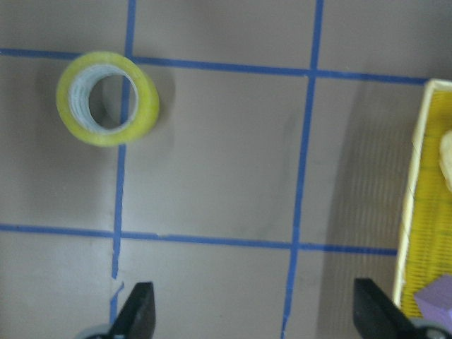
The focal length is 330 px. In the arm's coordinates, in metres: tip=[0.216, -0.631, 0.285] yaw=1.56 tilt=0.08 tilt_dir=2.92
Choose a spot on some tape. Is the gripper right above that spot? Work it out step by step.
Tape: pixel (94, 66)
Going straight down, the gripper lands at: (235, 207)
Error right in the image ≈ -0.160 m
Error up in the image ≈ 0.177 m
Image right, in the arm's axes = (cos(yaw), sin(yaw)) = (cos(1.56), sin(1.56)) = (0.011, 1.000)
Image up, in the arm's axes = (-sin(yaw), cos(yaw)) = (-1.000, 0.011)
Move = error right × image right + error up × image up = -0.160 × (0.011, 1.000) + 0.177 × (-1.000, 0.011) = (-0.179, -0.158) m
Goal = tip + move = (0.216, -0.631) + (-0.179, -0.158) = (0.037, -0.789) m
Distance to move = √((-0.179)² + (-0.158)²) = 0.239 m
Lined up (within 0.02 m)? 0.239 ≥ 0.02, so no
